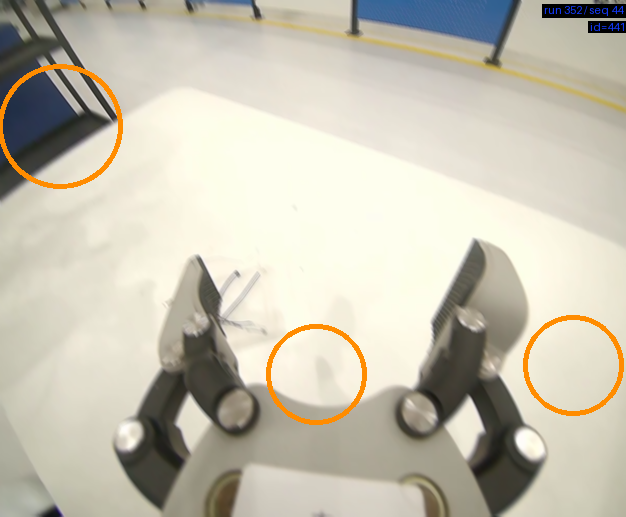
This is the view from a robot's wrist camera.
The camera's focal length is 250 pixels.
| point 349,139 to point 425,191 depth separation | 1.19 metres |
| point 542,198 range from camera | 1.18 metres |
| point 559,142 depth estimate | 1.37 metres |
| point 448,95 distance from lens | 1.70 metres |
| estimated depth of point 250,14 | 2.96 metres |
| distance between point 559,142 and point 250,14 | 3.80 metres |
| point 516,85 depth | 1.71 metres |
